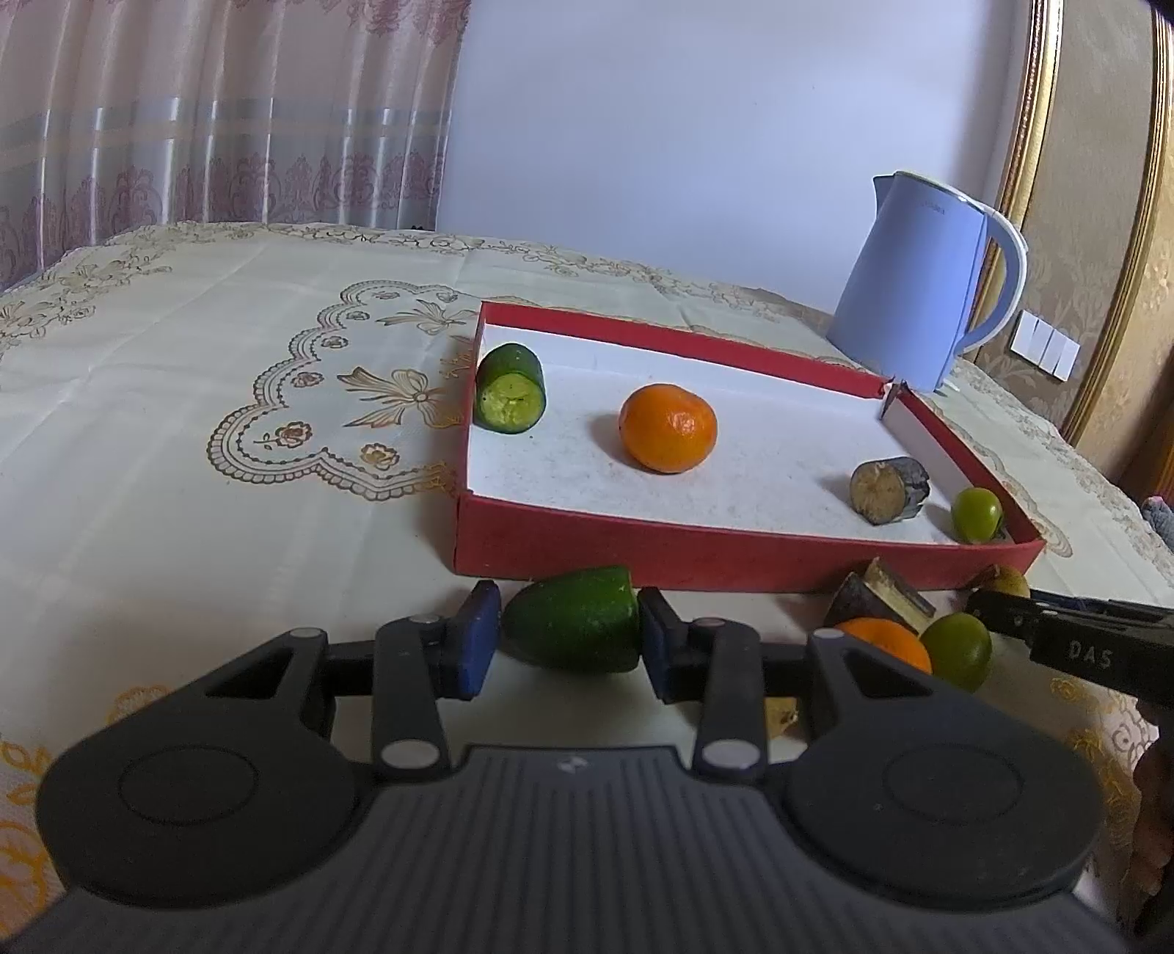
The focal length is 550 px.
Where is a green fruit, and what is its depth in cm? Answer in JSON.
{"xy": [577, 621], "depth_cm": 13.8}
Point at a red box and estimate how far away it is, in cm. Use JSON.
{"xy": [507, 538], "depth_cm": 16.8}
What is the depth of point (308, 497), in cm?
19.2
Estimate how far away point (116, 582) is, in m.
0.131
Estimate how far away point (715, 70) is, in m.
0.895
